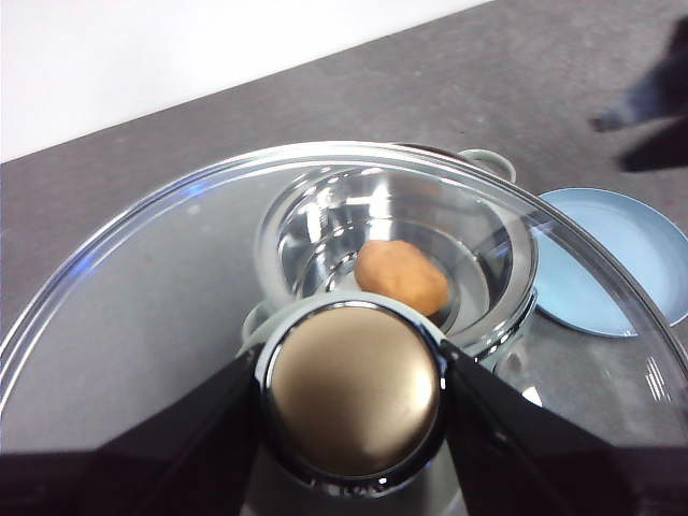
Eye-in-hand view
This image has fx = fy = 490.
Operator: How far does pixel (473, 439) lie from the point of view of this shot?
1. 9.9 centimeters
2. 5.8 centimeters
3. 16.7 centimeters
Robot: 1
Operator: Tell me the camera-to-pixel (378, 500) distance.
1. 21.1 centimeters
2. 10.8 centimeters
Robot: 2
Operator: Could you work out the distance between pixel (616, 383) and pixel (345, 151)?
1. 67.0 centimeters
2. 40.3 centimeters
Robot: 2
